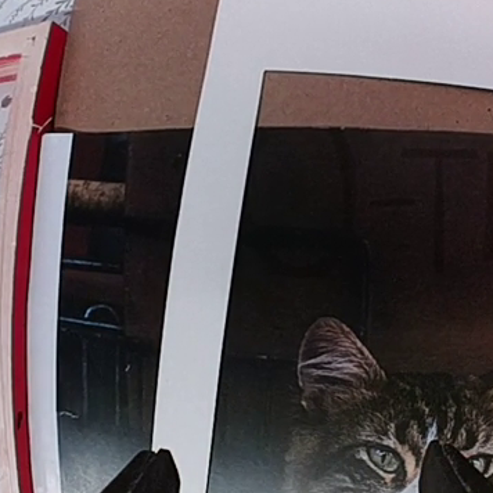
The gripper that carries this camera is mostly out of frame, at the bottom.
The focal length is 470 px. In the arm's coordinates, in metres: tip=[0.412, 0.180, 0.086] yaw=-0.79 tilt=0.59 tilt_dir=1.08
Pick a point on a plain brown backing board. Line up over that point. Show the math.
Plain brown backing board: at (143, 18)
Spot straight below the gripper: (333, 396)
Offset right in the image ≈ -0.081 m
Offset up in the image ≈ 0.164 m
Image right, in the arm's axes = (cos(yaw), sin(yaw)) = (cos(-0.79), sin(-0.79)) = (0.704, -0.710)
Image up, in the arm's axes = (-sin(yaw), cos(yaw)) = (0.710, 0.704)
Move = offset right * image right + offset up * image up = -0.081 * (0.704, -0.710) + 0.164 * (0.710, 0.704) = (0.059, 0.173) m
New position = tip + move = (0.412, 0.180) + (0.059, 0.173) = (0.471, 0.353) m
Distance to move = sqrt(0.059^2 + 0.173^2) = 0.183 m
Lined up before moving (within 0.02 m)? 0.183 >= 0.02, so no
